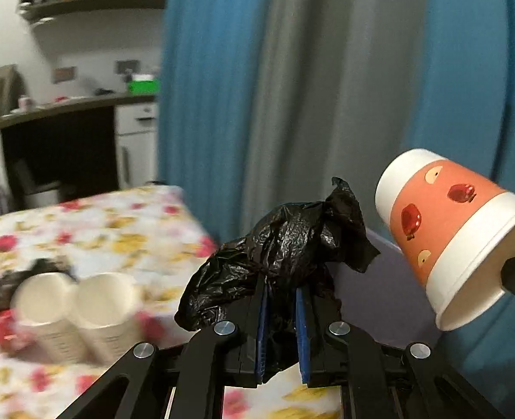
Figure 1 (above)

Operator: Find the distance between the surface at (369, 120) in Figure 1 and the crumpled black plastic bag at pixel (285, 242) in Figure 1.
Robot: Around 316 millimeters.
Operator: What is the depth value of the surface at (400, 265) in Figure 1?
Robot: Around 360 millimeters.
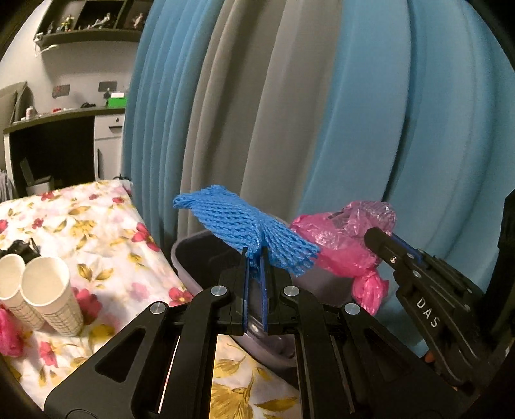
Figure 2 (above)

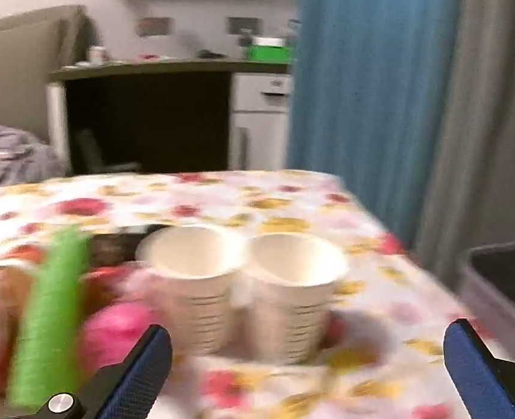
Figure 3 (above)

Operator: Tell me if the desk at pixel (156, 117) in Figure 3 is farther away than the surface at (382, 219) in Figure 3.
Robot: Yes.
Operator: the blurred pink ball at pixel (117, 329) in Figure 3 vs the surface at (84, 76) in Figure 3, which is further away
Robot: The surface at (84, 76) in Figure 3.
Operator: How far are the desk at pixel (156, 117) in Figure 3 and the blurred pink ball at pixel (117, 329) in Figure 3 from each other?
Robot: Around 1407 millimeters.
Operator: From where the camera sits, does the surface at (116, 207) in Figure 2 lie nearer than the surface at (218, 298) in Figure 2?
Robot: No.
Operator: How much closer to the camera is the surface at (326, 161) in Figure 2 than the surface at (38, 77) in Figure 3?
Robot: 1037 millimeters.
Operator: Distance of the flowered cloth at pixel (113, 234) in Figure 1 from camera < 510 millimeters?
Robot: Yes.
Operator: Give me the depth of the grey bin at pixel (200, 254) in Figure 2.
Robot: Around 292 millimeters.
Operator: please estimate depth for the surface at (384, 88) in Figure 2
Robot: Around 199 millimeters.
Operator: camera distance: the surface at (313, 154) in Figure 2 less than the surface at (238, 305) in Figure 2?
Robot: No.
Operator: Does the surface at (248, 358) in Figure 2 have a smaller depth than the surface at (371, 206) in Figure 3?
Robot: Yes.
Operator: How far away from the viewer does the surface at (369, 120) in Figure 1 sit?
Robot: Around 343 millimeters.
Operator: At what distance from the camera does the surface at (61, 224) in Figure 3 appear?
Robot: Around 424 millimeters.
